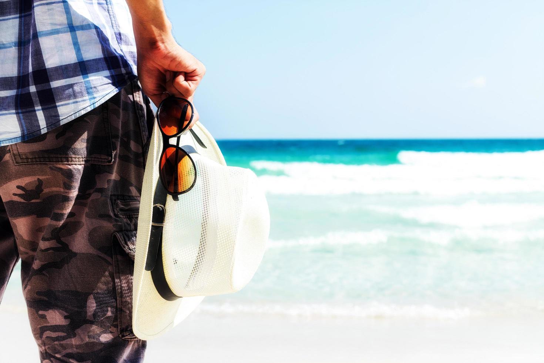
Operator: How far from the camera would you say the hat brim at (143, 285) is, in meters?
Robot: 0.827 meters
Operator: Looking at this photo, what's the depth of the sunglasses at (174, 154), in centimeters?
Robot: 82.6 centimeters
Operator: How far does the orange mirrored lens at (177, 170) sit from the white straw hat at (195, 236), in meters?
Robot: 0.097 meters
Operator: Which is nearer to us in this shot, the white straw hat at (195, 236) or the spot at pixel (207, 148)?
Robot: The white straw hat at (195, 236)
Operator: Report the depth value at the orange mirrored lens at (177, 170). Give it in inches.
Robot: 32.4 inches
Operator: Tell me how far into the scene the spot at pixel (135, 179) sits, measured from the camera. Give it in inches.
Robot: 34.4 inches
